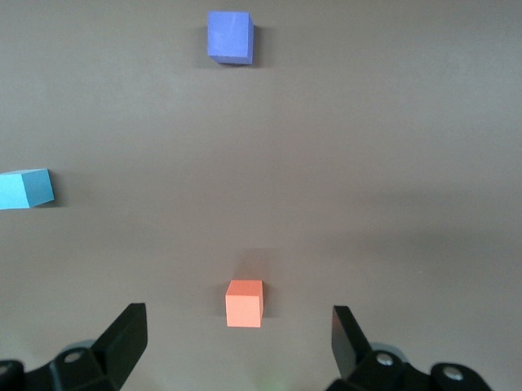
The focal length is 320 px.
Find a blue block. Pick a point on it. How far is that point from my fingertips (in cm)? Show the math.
Where the fingertips would meet: at (242, 311), depth ≈ 16.4 cm
Blue block: at (24, 189), depth ≈ 53.2 cm
Ahead = object depth − fingertip depth = 53.2 − 16.4 = 36.8 cm
Right of the fingertips ≈ -39.5 cm
Down from the fingertips ≈ -7.2 cm
Straight-line distance = √(ahead² + right² + down²) = √(36.8² + (-39.5)² + (-7.2)²) = 54.5 cm
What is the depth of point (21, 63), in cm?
54.5
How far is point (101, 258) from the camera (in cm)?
62.2
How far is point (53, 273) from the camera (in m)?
0.64
